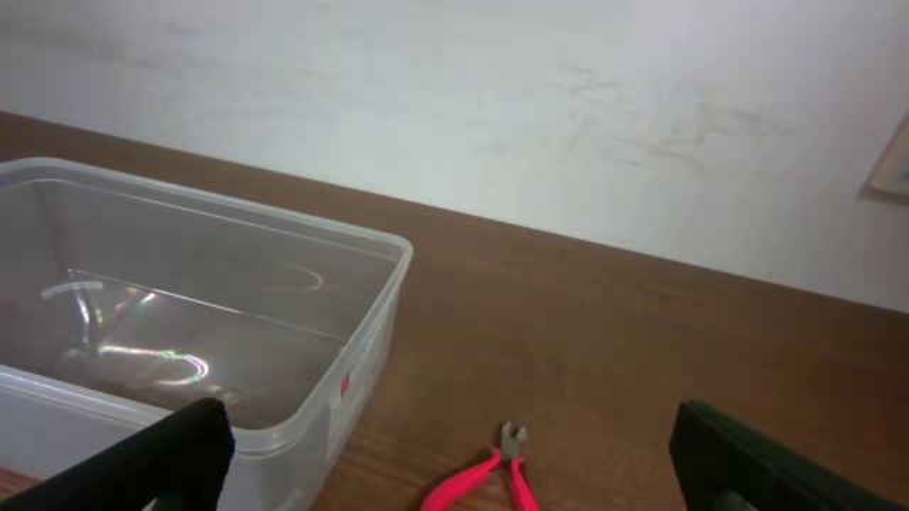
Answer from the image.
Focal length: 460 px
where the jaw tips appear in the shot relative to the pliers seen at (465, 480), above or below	above
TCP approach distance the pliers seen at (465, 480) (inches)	4.9
